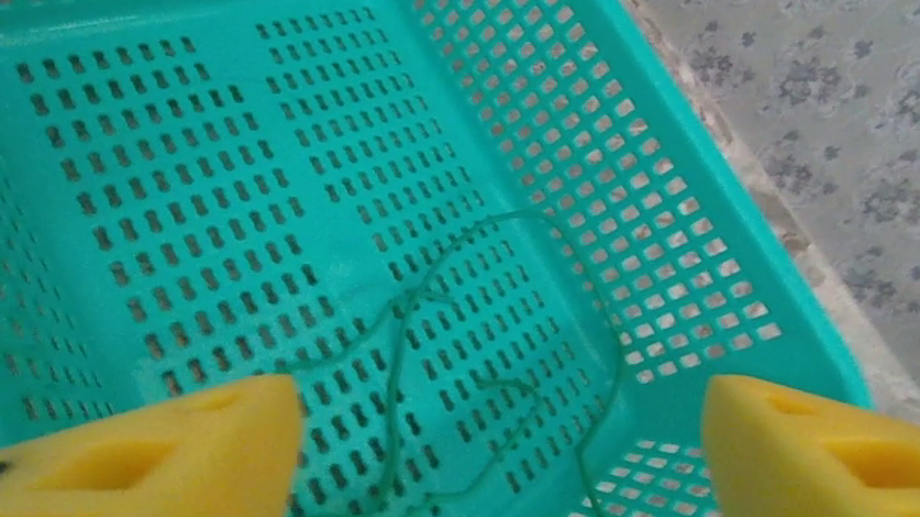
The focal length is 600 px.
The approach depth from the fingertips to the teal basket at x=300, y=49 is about 23 cm.
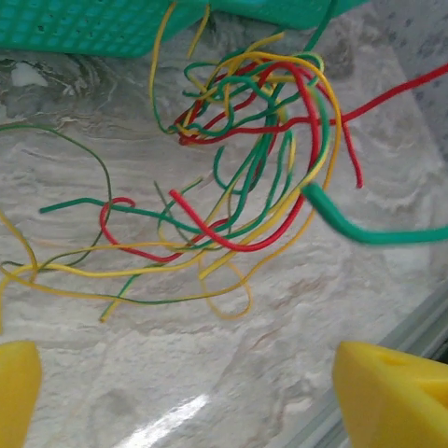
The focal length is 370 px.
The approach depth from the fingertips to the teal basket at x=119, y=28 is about 19 cm.
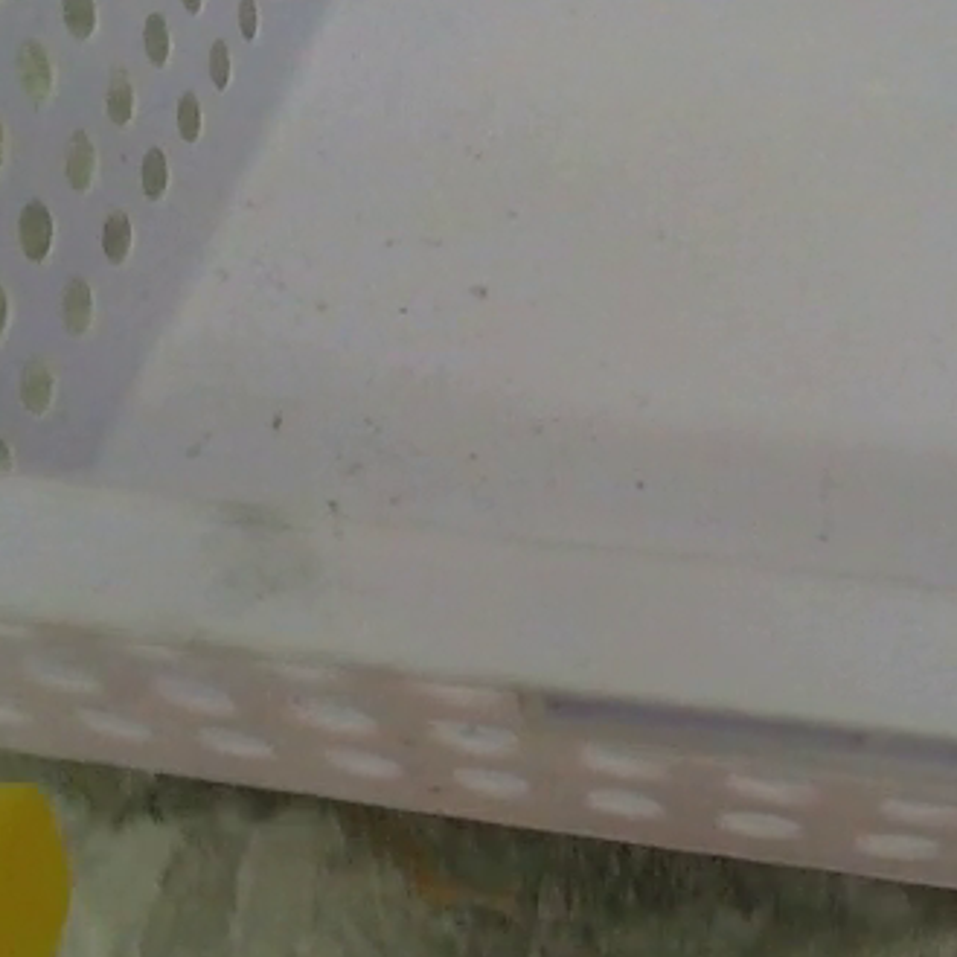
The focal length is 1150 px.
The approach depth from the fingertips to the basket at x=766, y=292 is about 13 cm.
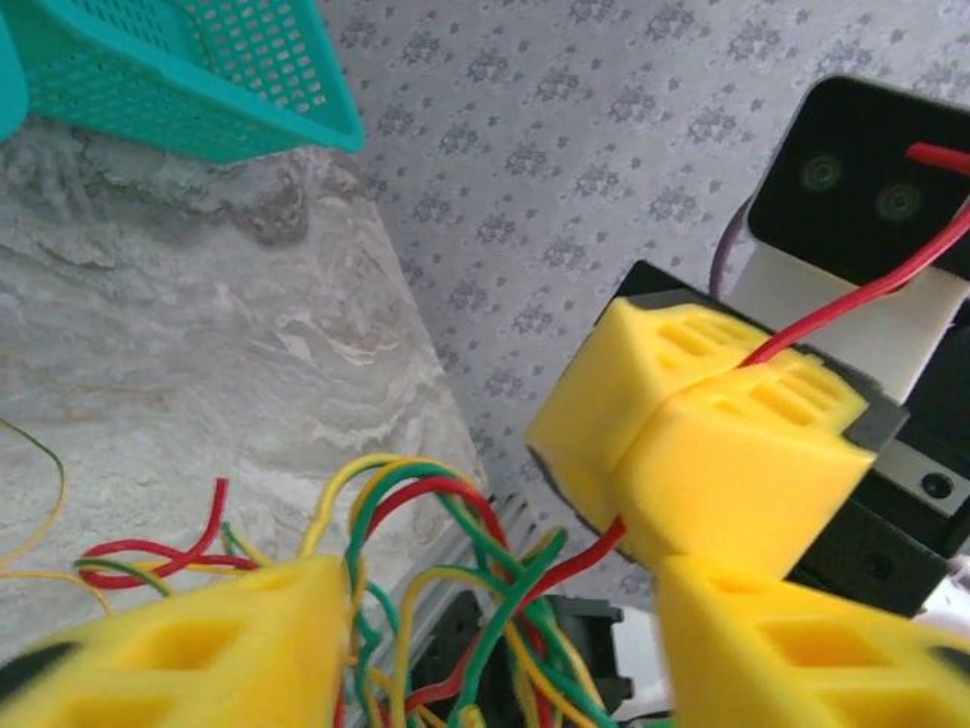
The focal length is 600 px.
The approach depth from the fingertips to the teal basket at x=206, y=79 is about 25 cm.
